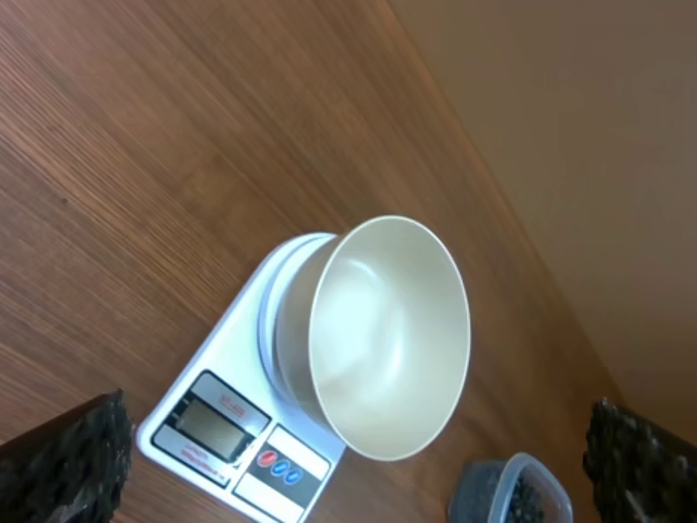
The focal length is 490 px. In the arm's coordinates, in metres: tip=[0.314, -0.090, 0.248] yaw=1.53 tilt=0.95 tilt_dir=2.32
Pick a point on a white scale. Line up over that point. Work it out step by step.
White scale: at (227, 433)
Spot straight below the gripper: (51, 360)
Offset right in the picture ≈ 0.105 m
Offset up in the picture ≈ -0.051 m
Picture right, in the arm's axes = (cos(yaw), sin(yaw)) = (cos(1.53), sin(1.53)) = (0.041, 0.999)
Picture up, in the arm's axes = (-sin(yaw), cos(yaw)) = (-0.999, 0.041)
Move = offset right × picture right + offset up × picture up = 0.105 × (0.041, 0.999) + (-0.051) × (-0.999, 0.041) = (0.055, 0.103) m
Goal = tip + move = (0.314, -0.090) + (0.055, 0.103) = (0.369, 0.013) m
Distance to move = √(0.055² + 0.103²) = 0.117 m
Lined up before moving (within 0.02 m)? 0.117 ≥ 0.02, so no
